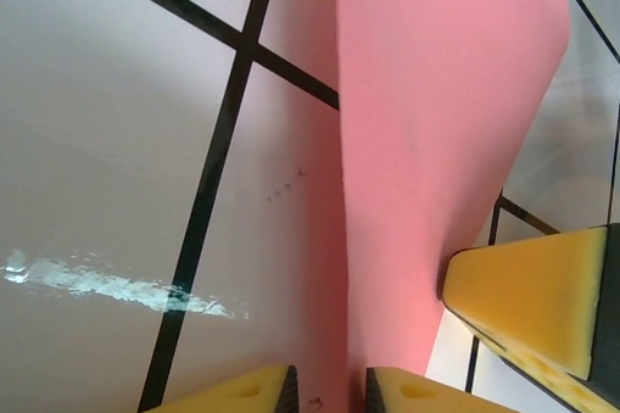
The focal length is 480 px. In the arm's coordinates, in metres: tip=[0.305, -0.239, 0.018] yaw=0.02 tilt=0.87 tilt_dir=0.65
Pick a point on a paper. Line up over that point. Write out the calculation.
Paper: pixel (450, 100)
Where the gripper would land: (296, 374)
Offset right in the picture: about 0.055 m
Offset up in the picture: about 0.067 m
Picture right, in the arm's axes = (cos(yaw), sin(yaw)) = (cos(0.02), sin(0.02)) = (1.000, 0.020)
Picture up, in the arm's axes = (-sin(yaw), cos(yaw)) = (-0.020, 1.000)
Move = offset right * picture right + offset up * picture up = 0.055 * (1.000, 0.020) + 0.067 * (-0.020, 1.000) = (0.054, 0.068) m
Target = tip + move = (0.305, -0.239) + (0.054, 0.068) = (0.359, -0.171) m
Distance to move = sqrt(0.054^2 + 0.068^2) = 0.087 m
Lined up before moving (within 0.02 m)? 0.087 >= 0.02, so no
